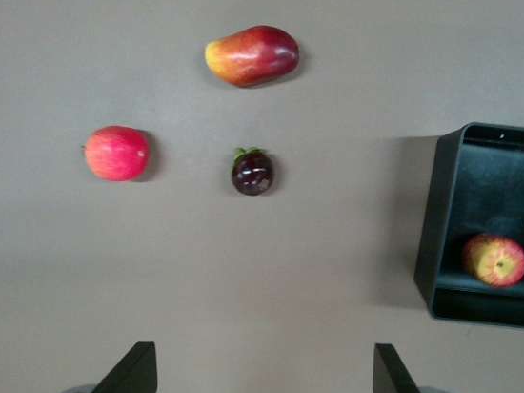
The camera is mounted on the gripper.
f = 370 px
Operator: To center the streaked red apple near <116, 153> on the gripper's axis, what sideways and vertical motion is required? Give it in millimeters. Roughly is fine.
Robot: Left 211 mm / up 125 mm
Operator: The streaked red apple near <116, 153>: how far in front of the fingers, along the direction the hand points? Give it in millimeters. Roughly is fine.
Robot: Roughly 322 mm
